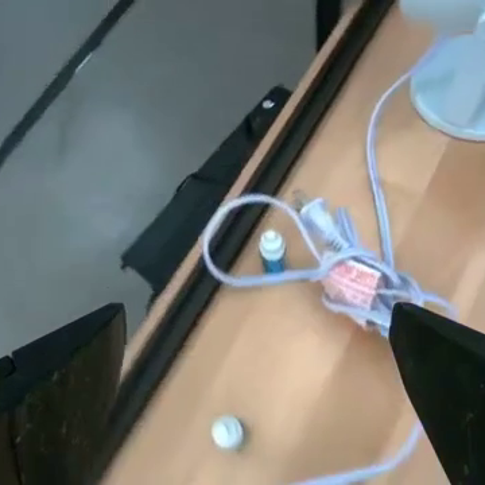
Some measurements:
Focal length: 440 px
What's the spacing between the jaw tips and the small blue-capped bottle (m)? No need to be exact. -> 0.19 metres
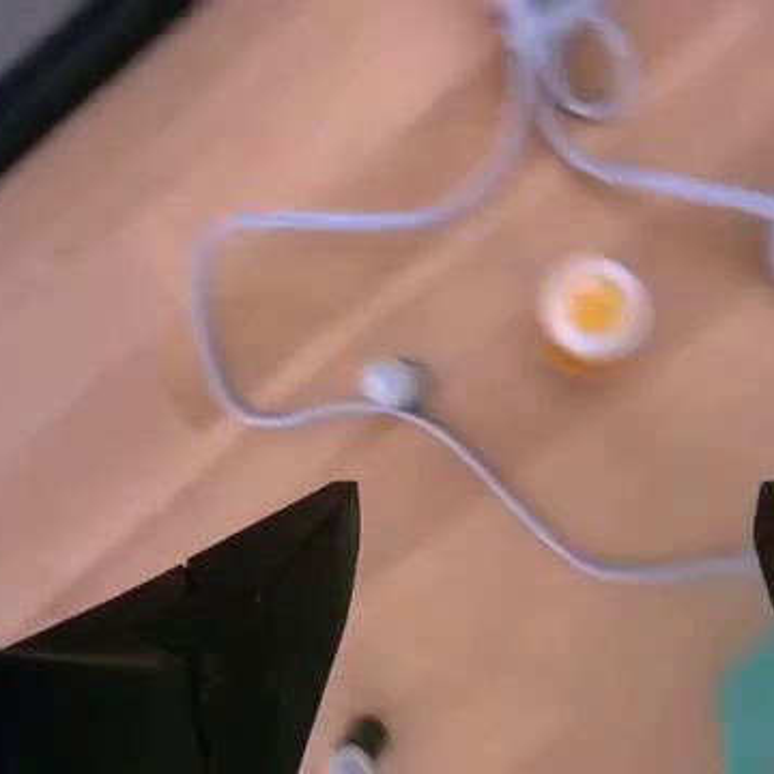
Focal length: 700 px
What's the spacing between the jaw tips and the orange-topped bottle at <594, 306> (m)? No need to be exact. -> 0.09 metres
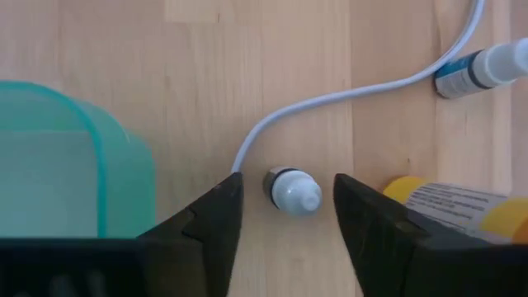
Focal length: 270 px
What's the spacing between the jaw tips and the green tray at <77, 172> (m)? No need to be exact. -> 0.10 metres
